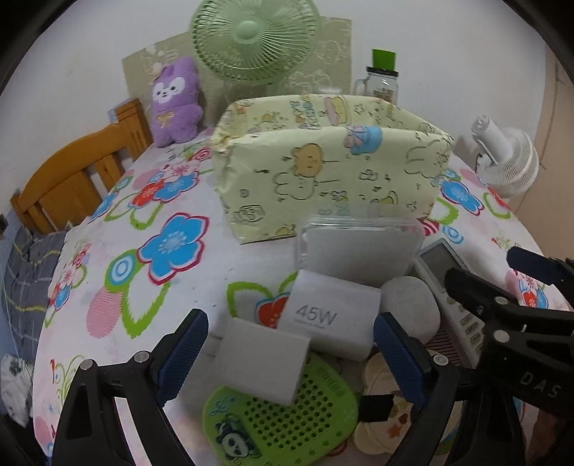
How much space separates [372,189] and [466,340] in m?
0.136

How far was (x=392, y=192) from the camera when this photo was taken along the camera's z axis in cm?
16.7

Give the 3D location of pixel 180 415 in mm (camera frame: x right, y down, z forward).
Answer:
(-73, 111, 104)

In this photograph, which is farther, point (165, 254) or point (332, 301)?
point (165, 254)

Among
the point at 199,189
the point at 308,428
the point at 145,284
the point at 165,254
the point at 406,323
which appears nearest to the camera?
the point at 308,428

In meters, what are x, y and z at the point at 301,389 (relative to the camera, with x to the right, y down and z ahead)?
(0.007, 0.081, 0.110)

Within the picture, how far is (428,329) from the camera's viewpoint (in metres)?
0.116

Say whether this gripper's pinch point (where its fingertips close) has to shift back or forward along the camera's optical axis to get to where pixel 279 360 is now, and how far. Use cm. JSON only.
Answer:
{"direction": "back", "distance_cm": 2.9}

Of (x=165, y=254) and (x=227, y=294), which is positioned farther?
(x=165, y=254)

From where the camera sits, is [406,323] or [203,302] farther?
[203,302]

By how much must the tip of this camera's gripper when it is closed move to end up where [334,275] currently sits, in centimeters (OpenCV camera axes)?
(3.3, -1.7, 2.7)

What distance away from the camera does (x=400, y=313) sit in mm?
125

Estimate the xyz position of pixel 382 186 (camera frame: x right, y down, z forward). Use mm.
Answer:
(75, -51, 160)

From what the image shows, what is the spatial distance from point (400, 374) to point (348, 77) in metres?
0.630

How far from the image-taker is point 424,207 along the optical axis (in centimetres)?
18.6

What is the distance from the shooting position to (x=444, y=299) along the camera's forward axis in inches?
5.01

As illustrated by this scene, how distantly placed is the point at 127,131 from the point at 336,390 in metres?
0.685

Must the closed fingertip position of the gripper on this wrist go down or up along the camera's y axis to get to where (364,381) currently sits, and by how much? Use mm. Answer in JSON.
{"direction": "down", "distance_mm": 46}

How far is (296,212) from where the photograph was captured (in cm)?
17.0

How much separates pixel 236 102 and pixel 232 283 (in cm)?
21.0

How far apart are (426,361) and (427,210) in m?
0.174

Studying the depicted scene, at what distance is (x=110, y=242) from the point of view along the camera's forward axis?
218 millimetres

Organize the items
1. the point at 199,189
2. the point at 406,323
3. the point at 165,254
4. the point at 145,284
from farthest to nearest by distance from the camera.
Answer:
the point at 199,189, the point at 165,254, the point at 145,284, the point at 406,323

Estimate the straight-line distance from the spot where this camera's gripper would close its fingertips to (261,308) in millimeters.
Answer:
34

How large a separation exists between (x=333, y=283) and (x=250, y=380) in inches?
3.01

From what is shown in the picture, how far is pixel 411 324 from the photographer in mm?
119

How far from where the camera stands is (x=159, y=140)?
40.6 cm
